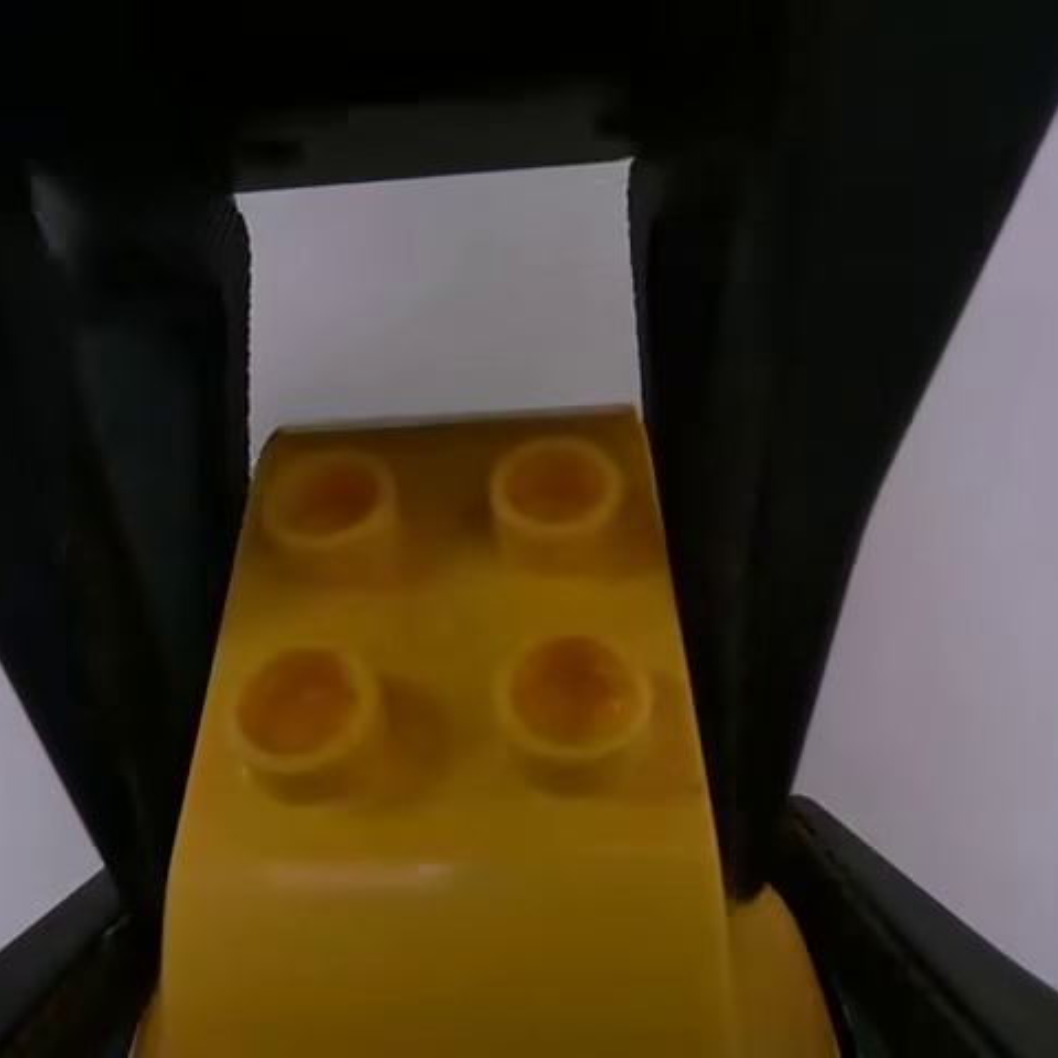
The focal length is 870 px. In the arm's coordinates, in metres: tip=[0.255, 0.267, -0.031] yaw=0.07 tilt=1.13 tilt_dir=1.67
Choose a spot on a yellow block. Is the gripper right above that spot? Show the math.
Yellow block: at (448, 838)
Spot straight below the gripper: (498, 856)
Offset right in the picture: about 0.000 m
Offset up in the picture: about -0.014 m, ignoring height (the point only appears above the landing spot because of the viewpoint)
Picture right, in the arm's axes = (cos(yaw), sin(yaw)) = (cos(0.07), sin(0.07)) = (0.998, 0.070)
Picture up, in the arm's axes = (-sin(yaw), cos(yaw)) = (-0.070, 0.998)
Move = offset right * picture right + offset up * picture up = 0.000 * (0.998, 0.070) + (-0.014) * (-0.070, 0.998) = (0.001, -0.014) m
Target = tip + move = (0.255, 0.267) + (0.001, -0.014) = (0.256, 0.253) m
Distance to move = sqrt(0.001^2 + (-0.014)^2) = 0.014 m
Lined up (within 0.02 m)? 0.014 < 0.02, so yes
